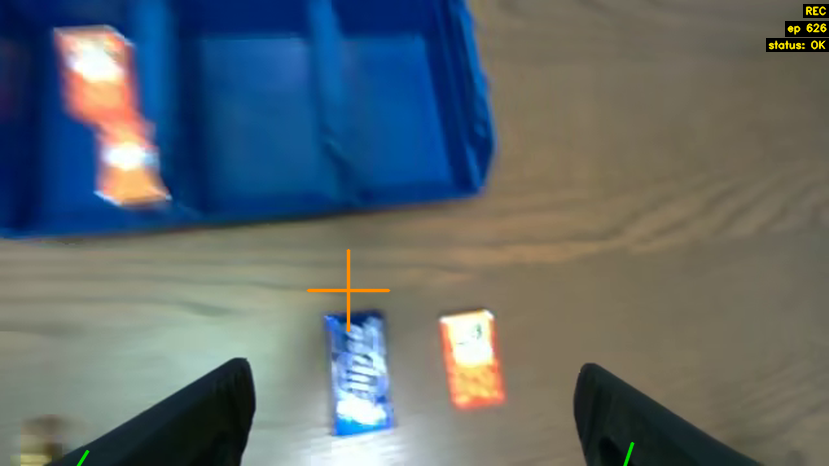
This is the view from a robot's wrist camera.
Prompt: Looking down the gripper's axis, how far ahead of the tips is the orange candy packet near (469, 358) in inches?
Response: 5.8 in

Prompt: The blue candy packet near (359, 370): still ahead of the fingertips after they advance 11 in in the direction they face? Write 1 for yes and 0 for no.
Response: 0

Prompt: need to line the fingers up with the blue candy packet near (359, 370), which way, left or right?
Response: left

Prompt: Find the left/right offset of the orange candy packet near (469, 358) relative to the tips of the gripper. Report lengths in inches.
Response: right 1.3 in

